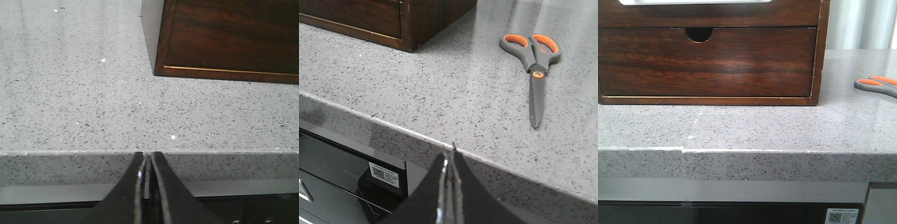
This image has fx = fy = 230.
Relative to the camera, the scissors at x=536, y=70 sits at a depth of 269 mm.
The extra depth of the point at x=359, y=92 over the point at x=440, y=217 is 158 mm.
The distance from the camera to the point at x=463, y=118 is 205 mm.
Relative to the point at x=456, y=187, the point at x=363, y=119 is further back by 115 mm.
Between the point at x=452, y=210 and the point at x=582, y=122, the one more in the foreground is the point at x=452, y=210.
